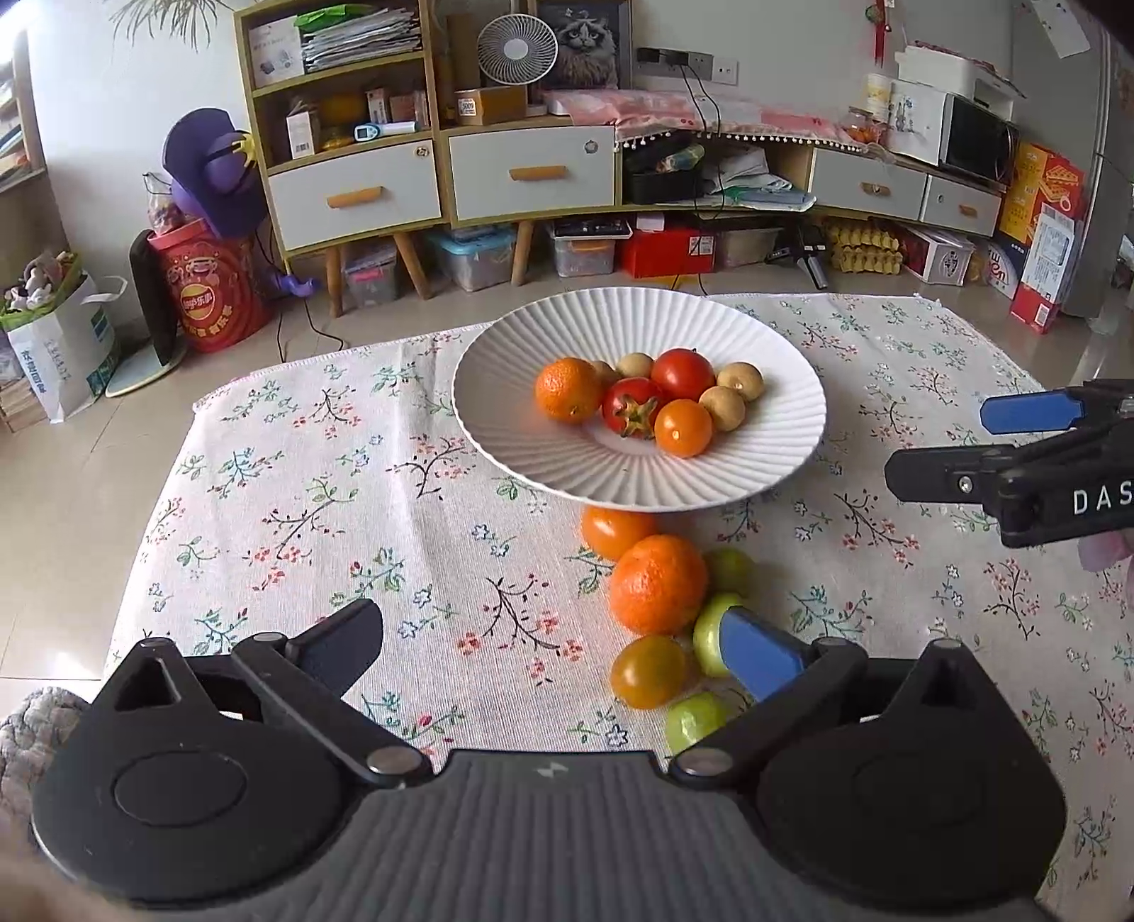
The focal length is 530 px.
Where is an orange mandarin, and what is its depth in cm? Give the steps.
Pixel: (656, 583)
Edges: (609, 584), (709, 584)
Span in the image = 709 − 609 = 100 px
Actual span ≈ 4.0 cm
Distance = focal length × actual span / span in the image = 530 × 4.0 / 100 = 21.2 cm
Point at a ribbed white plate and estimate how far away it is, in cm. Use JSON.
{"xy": [638, 482], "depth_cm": 24.9}
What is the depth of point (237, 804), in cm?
4.5
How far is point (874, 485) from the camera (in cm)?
27.6
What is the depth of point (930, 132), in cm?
99.4
